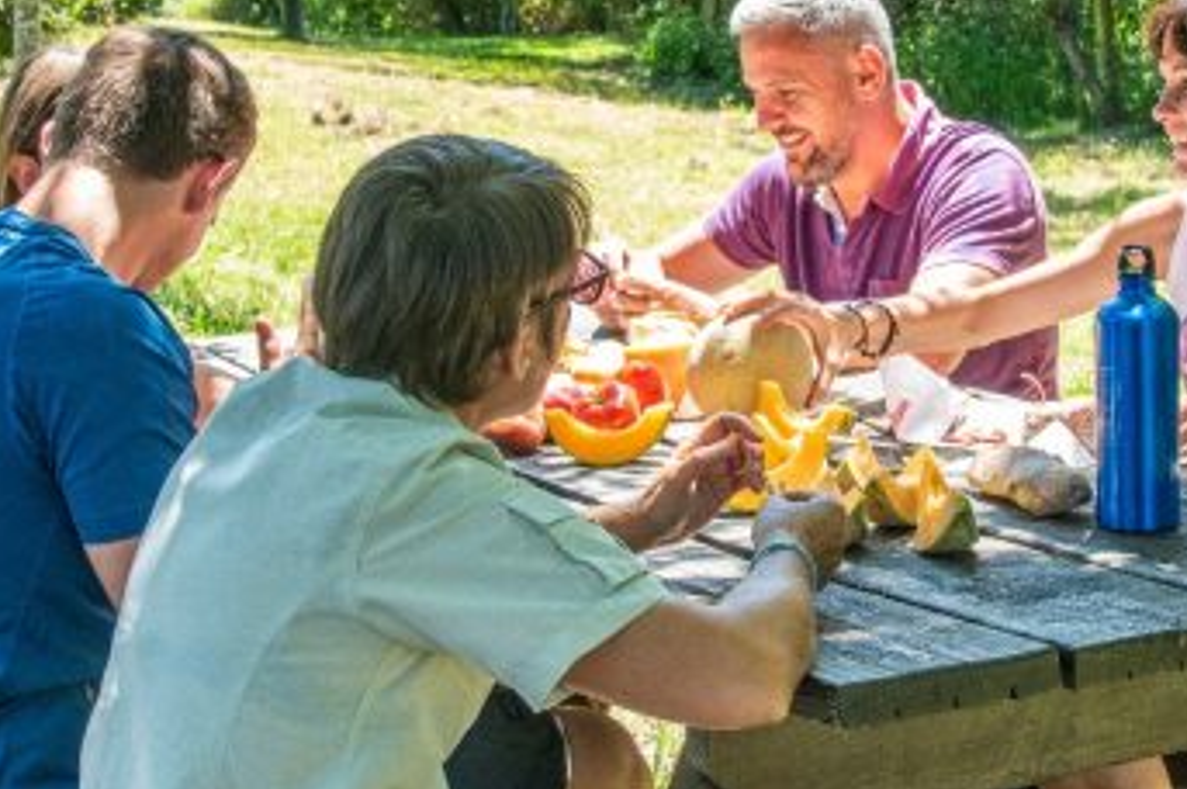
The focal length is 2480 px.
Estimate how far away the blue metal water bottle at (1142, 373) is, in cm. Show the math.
Endpoints: (1137, 245), (1137, 536)
True span ≈ 34.3 cm
Apparent span = 536 - 245 = 291 px
Depth = focal length · true span / apparent span = 2480 · 34.3 / 291 = 292.3 cm
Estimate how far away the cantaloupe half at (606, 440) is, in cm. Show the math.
Endpoints: (546, 430), (669, 424)
True span ≈ 17.3 cm
Apparent span = √((669 - 546)² + (430 - 424)²) = 123 px
Depth = focal length · true span / apparent span = 2480 · 17.3 / 123 = 348.8 cm
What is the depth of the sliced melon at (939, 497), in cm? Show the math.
Endpoints: (930, 449), (932, 555)
True span ≈ 12.5 cm
Apparent span = √((932 - 930)² + (555 - 449)²) = 106 px
Depth = focal length · true span / apparent span = 2480 · 12.5 / 106 = 292.5 cm
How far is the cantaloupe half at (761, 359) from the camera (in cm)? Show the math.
Endpoints: (688, 365), (820, 365)
True span ≈ 19.3 cm
Apparent span = 820 - 688 = 132 px
Depth = focal length · true span / apparent span = 2480 · 19.3 / 132 = 362.6 cm
